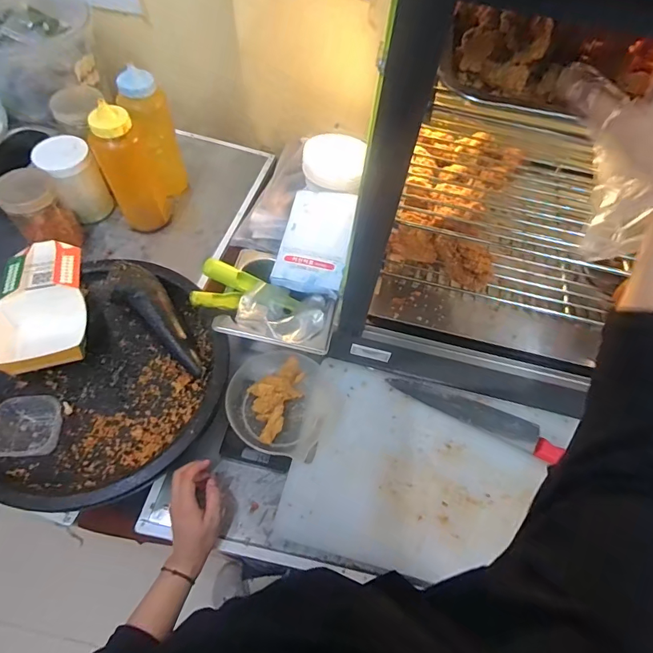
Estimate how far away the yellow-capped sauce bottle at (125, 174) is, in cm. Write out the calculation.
Edges: (97, 102), (158, 230)
Physical size ≈ 24.4 cm
Apparent size = √((158 − 97)² + (230 − 102)²) = 142 px
Focal length ≈ 420 px
Depth = focal length × physical size / apparent size = 420 × 24.4 / 142 = 72.2 cm
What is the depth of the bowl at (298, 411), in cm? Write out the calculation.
Edges: (224, 406), (341, 406)
Physical size ≈ 17.3 cm
Apparent size = 341 − 224 = 117 px
Depth = focal length × physical size / apparent size = 420 × 17.3 / 117 = 62.1 cm
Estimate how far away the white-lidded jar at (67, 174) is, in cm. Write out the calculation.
Edges: (45, 139), (109, 215)
Physical size ≈ 17.9 cm
Apparent size = √((109 − 45)² + (215 − 139)²) = 99 px
Depth = focal length × physical size / apparent size = 420 × 17.9 / 99 = 75.9 cm
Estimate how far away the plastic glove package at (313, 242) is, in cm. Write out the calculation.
Edges: (326, 192), (304, 293)
Physical size ≈ 17.5 cm
Apparent size = √((326 − 304)² + (293 − 192)²) = 103 px
Depth = focal length × physical size / apparent size = 420 × 17.5 / 103 = 71.4 cm
